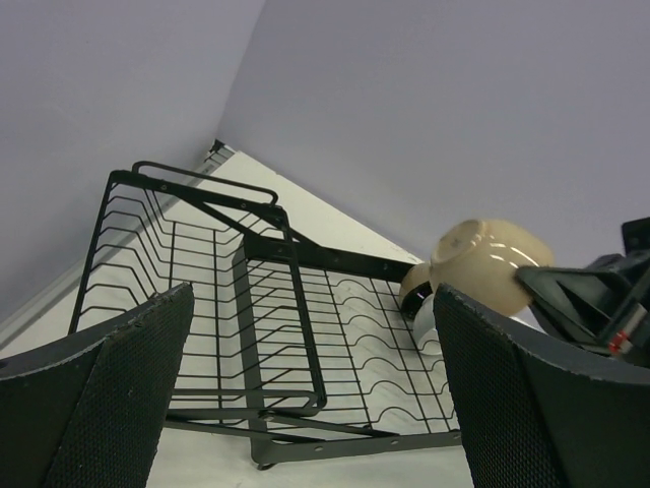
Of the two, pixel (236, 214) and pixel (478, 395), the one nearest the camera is pixel (478, 395).
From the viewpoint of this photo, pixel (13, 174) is 342 millimetres away.
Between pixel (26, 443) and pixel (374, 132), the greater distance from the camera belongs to pixel (374, 132).
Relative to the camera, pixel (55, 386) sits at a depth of 74 millimetres.
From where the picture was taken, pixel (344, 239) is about 766 millimetres away.
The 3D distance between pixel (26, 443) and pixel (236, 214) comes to 487 millimetres.
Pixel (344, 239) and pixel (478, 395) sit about 661 millimetres from each other.
